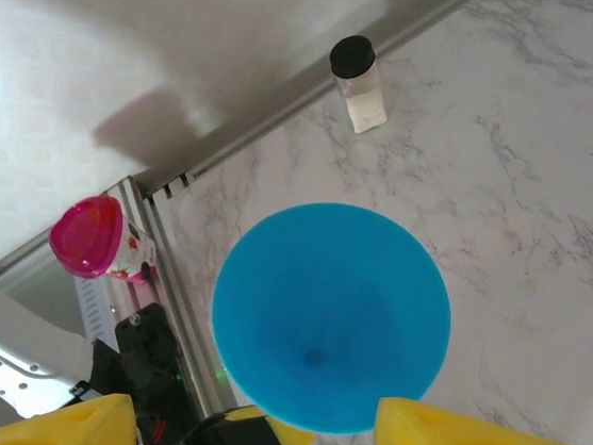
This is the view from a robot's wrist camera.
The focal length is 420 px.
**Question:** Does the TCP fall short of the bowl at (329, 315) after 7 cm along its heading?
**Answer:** Nope

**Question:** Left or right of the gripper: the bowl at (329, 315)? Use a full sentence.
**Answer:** To bring the tool in line with the bowl at (329, 315), nudge it right.

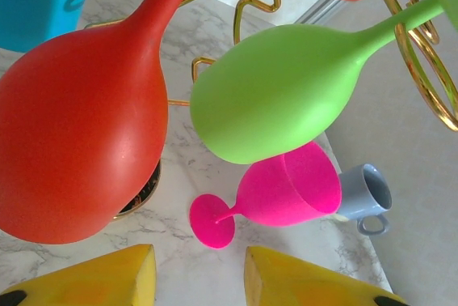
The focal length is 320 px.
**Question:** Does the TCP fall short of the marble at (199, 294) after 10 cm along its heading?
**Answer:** Yep

